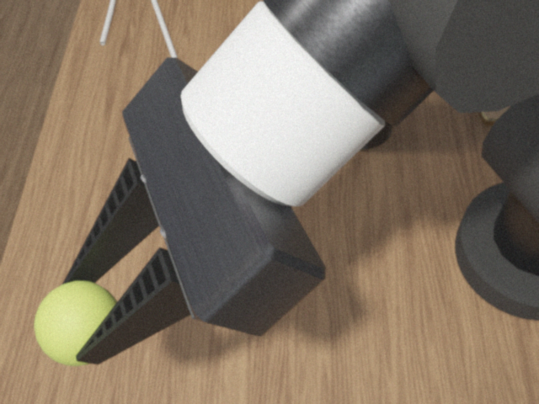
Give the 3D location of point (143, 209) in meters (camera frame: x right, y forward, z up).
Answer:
(-0.059, 0.283, -0.004)

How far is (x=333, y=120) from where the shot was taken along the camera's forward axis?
8.43 inches

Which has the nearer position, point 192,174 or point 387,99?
point 387,99

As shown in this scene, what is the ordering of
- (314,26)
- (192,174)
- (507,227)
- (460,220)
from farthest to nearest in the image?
(460,220) > (507,227) > (192,174) > (314,26)

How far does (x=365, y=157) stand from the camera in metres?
0.627

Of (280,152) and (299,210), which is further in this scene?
(299,210)

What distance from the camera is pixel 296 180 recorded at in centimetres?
22.7

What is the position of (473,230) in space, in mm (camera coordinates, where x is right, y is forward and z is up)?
(180, 535, -25)

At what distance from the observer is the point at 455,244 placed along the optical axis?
1.840ft

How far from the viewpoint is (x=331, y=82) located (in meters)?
0.207

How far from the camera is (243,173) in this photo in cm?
22.1

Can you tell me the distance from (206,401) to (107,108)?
35.0 centimetres

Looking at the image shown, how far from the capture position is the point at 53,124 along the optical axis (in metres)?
0.672

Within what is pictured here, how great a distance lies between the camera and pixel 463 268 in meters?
0.540

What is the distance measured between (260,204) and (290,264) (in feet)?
0.089

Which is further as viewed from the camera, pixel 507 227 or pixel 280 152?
pixel 507 227

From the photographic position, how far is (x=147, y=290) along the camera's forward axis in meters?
0.246

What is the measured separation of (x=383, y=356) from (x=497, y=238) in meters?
0.140

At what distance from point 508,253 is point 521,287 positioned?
29mm

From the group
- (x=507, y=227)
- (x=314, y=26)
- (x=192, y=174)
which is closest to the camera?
(x=314, y=26)

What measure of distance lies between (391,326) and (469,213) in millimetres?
123

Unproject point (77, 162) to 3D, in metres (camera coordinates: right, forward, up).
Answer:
(-0.203, 0.643, 0.042)

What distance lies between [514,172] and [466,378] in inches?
7.03
